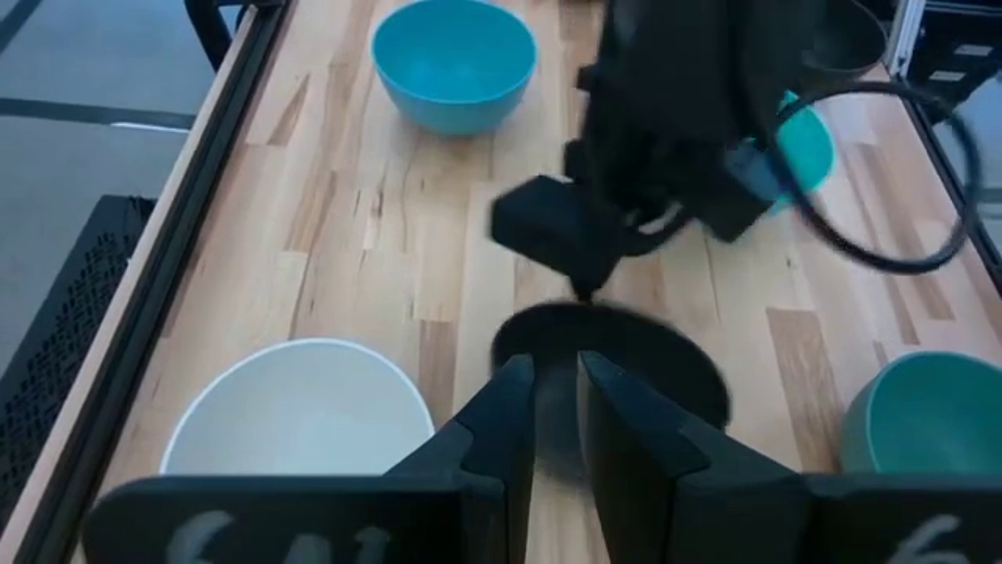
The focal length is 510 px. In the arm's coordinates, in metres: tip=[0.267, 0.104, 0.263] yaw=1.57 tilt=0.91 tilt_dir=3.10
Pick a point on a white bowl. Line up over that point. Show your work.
White bowl: at (315, 409)
Spot straight below the gripper: (501, 530)
Gap right in the picture ≈ -0.129 m
Gap up in the picture ≈ 0.072 m
Picture right, in the arm's axes = (cos(yaw), sin(yaw)) = (cos(1.57), sin(1.57)) = (0.001, 1.000)
Picture up, in the arm's axes = (-sin(yaw), cos(yaw)) = (-1.000, 0.001)
Move = gap right × picture right + gap up × picture up = -0.129 × (0.001, 1.000) + 0.072 × (-1.000, 0.001) = (-0.072, -0.129) m
Goal = tip + move = (0.267, 0.104) + (-0.072, -0.129) = (0.195, -0.025) m
Distance to move = √((-0.072)² + (-0.129)²) = 0.148 m
Lined up to begin with (within 0.02 m)? 0.148 ≥ 0.02, so no
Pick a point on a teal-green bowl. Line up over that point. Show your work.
Teal-green bowl: at (924, 417)
Spot straight below the gripper: (501, 530)
Gap right in the picture ≈ 0.319 m
Gap up in the picture ≈ 0.074 m
Picture right, in the arm's axes = (cos(yaw), sin(yaw)) = (cos(1.57), sin(1.57)) = (0.001, 1.000)
Picture up, in the arm's axes = (-sin(yaw), cos(yaw)) = (-1.000, 0.001)
Move = gap right × picture right + gap up × picture up = 0.319 × (0.001, 1.000) + 0.074 × (-1.000, 0.001) = (-0.074, 0.319) m
Goal = tip + move = (0.267, 0.104) + (-0.074, 0.319) = (0.193, 0.423) m
Distance to move = √((-0.074)² + 0.319²) = 0.327 m
Lined up to begin with (within 0.02 m)? 0.327 ≥ 0.02, so no
